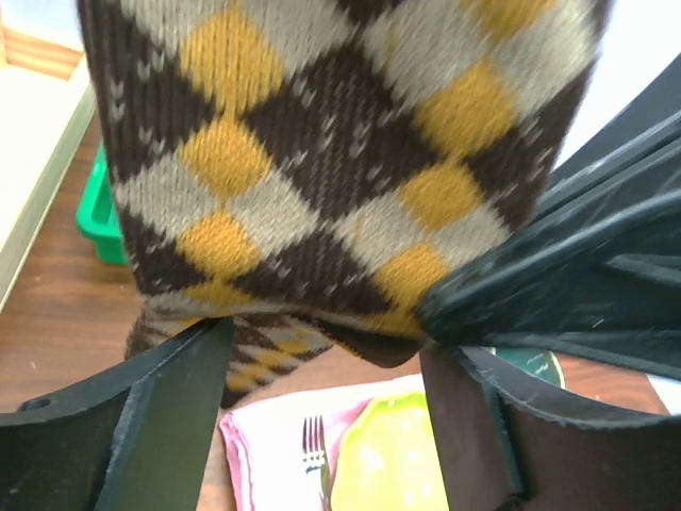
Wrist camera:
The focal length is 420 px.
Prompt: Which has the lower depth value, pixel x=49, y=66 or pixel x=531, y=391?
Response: pixel x=531, y=391

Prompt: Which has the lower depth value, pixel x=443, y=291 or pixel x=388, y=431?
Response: pixel x=443, y=291

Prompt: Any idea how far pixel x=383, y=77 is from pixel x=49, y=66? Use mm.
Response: 574

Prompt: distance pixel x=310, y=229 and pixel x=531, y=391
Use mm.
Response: 55

